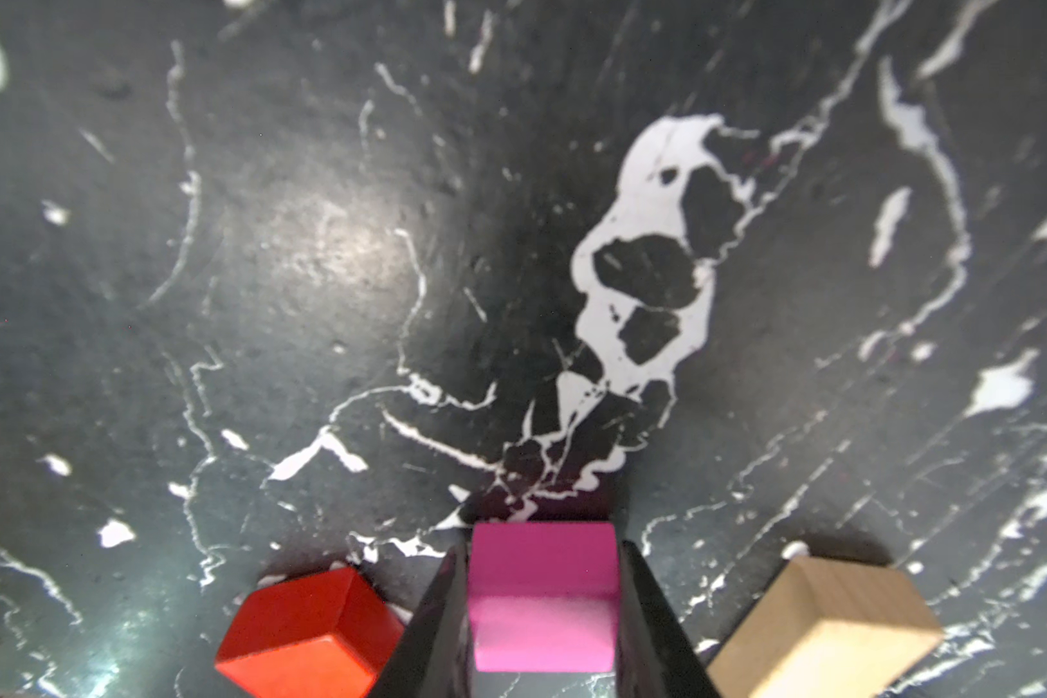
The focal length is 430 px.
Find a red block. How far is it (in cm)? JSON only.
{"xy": [312, 637], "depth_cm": 9.0}
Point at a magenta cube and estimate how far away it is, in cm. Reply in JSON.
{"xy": [543, 570], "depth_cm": 8.0}
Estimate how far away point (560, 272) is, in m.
0.07
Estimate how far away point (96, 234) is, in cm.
6.3
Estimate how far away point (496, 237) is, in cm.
6.4
